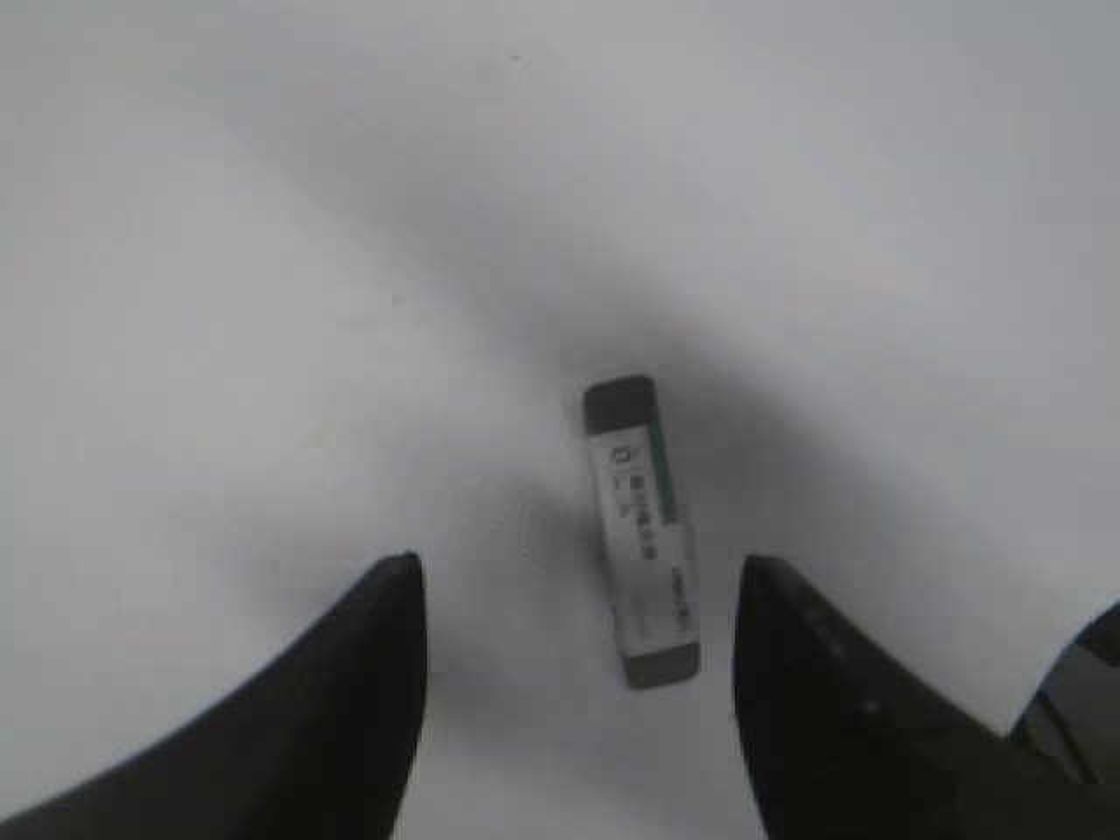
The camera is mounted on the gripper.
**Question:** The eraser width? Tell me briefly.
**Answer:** roughly 1.7 centimetres

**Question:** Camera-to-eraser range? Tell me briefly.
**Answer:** Roughly 17.5 centimetres.

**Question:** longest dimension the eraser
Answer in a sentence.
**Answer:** My estimate is 6.4 centimetres.

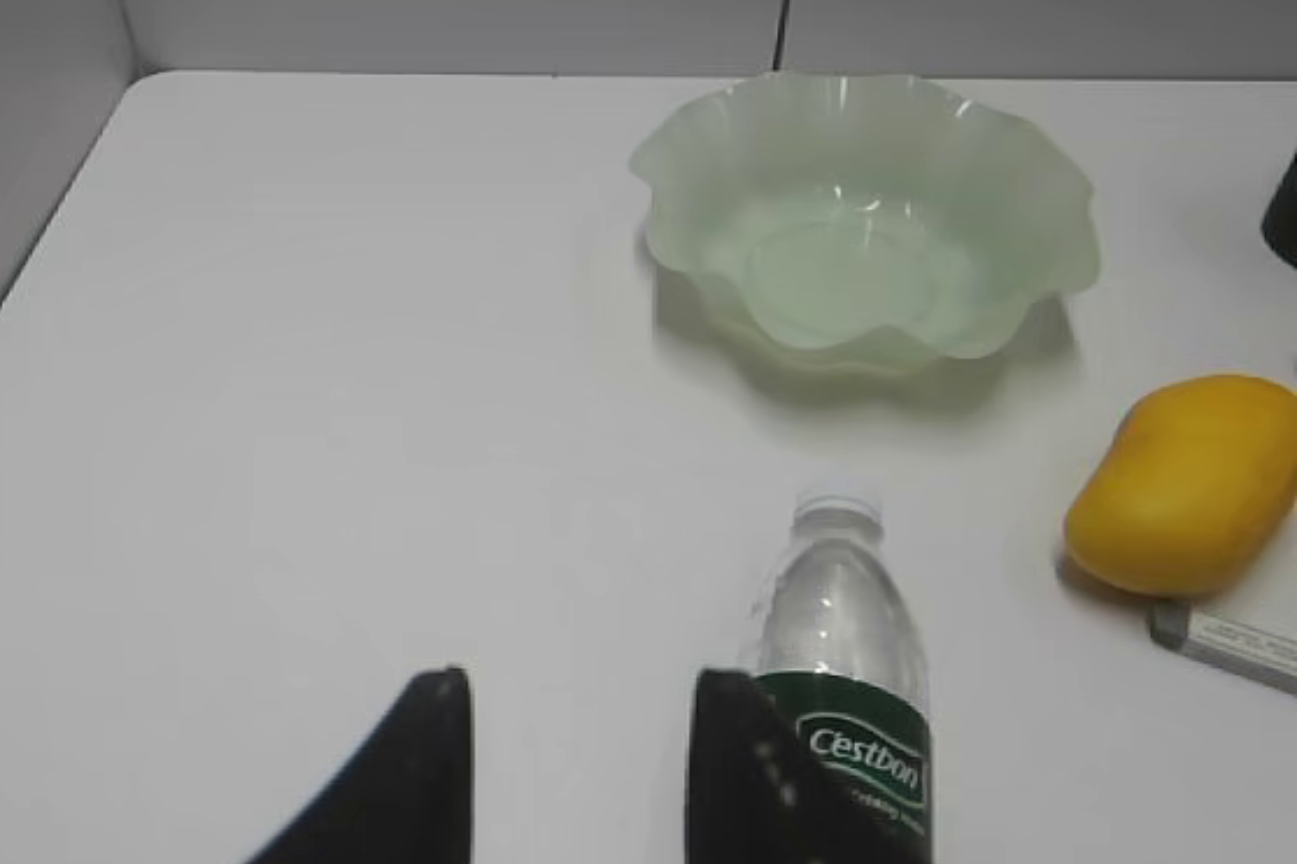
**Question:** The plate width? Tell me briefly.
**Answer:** roughly 19.8 centimetres

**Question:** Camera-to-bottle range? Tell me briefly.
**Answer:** Roughly 35.2 centimetres.

